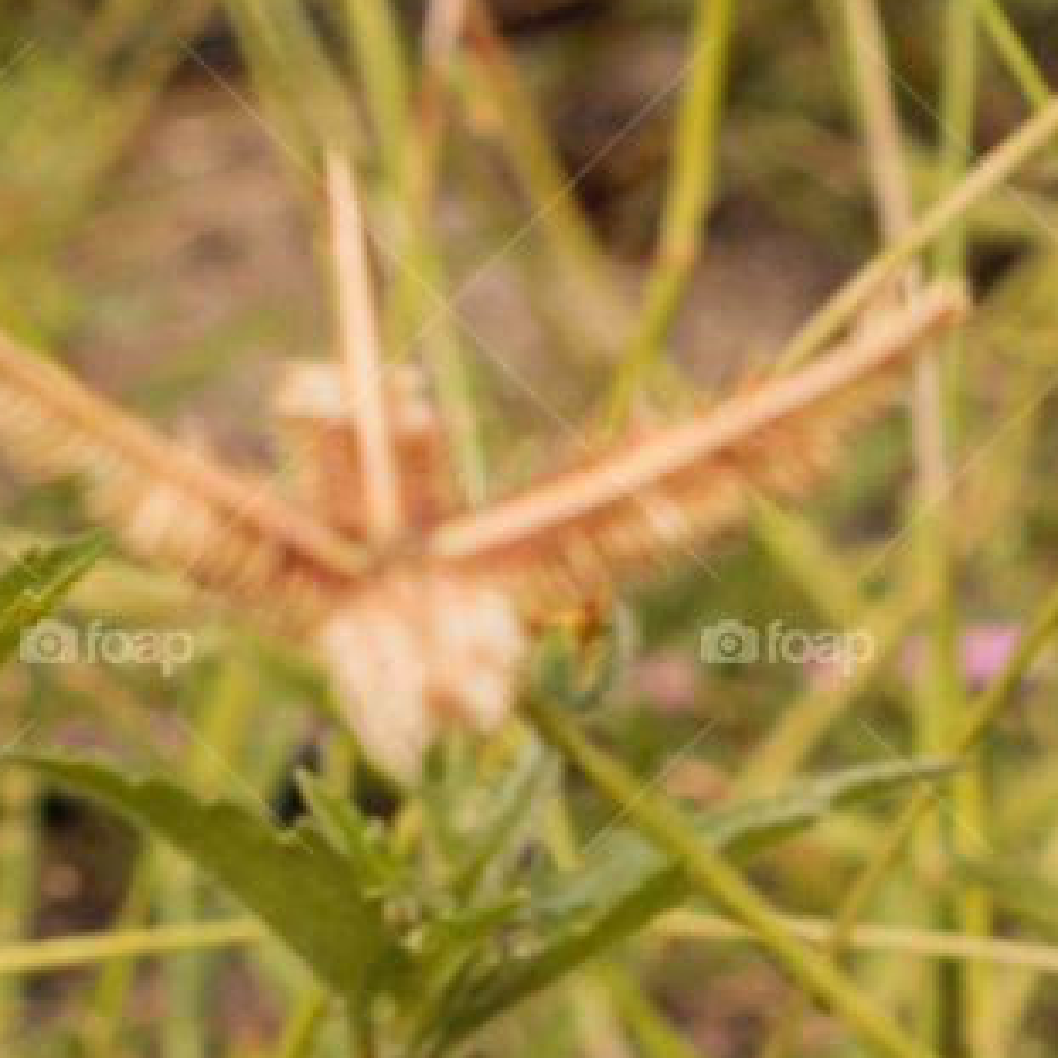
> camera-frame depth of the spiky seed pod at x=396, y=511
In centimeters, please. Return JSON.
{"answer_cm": 24.3}
